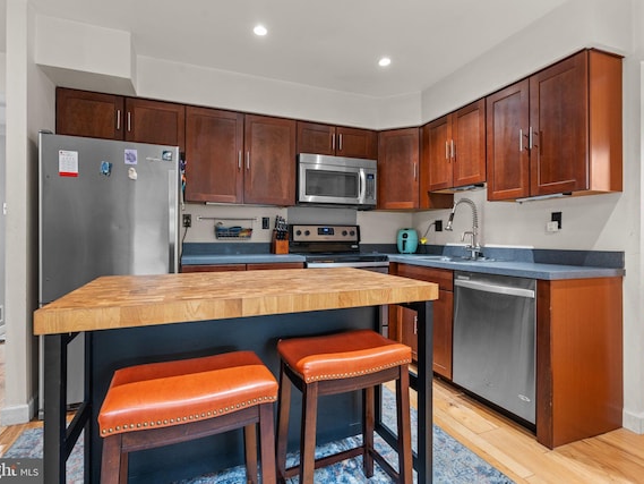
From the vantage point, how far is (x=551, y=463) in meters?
1.75

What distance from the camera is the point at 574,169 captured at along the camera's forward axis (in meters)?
2.05

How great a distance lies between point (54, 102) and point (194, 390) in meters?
2.72

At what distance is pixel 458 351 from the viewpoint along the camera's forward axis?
98.2 inches

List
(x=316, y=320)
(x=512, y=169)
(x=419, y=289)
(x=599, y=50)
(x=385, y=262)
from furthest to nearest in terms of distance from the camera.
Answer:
(x=385, y=262), (x=512, y=169), (x=599, y=50), (x=316, y=320), (x=419, y=289)

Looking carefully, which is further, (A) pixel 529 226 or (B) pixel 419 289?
(A) pixel 529 226

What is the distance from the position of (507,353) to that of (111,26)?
130 inches

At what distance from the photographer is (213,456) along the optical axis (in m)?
1.57

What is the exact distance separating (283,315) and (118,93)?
7.75 feet

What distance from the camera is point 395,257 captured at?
3206 mm

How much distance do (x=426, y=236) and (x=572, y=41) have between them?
210 centimetres

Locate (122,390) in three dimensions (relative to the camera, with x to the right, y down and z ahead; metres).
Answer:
(-0.56, 0.42, 1.03)

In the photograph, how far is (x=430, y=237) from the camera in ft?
12.3

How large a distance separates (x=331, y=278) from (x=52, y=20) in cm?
255

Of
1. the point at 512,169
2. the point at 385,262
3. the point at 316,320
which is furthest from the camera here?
the point at 385,262

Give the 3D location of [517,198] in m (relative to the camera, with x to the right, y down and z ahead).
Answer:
(1.35, -0.30, 2.48)

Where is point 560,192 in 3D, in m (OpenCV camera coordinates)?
(1.43, -0.30, 2.15)

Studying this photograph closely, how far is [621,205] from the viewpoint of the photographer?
2071 mm

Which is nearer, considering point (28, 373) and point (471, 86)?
point (28, 373)

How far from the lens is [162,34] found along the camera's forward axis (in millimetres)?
2560

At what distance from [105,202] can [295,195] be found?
153 cm

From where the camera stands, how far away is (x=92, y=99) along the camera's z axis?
9.11 ft

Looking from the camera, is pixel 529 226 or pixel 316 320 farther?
pixel 529 226
